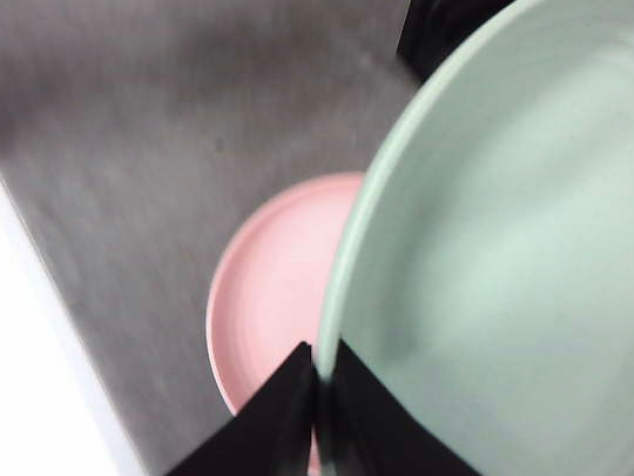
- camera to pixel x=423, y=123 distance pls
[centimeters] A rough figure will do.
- 11 cm
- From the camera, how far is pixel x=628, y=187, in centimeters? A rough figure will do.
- 17 cm
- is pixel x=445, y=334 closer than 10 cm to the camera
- No
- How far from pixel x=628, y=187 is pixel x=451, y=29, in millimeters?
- 250 mm
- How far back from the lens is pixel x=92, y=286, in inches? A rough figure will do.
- 15 in
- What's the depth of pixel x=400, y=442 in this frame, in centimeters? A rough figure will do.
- 8 cm
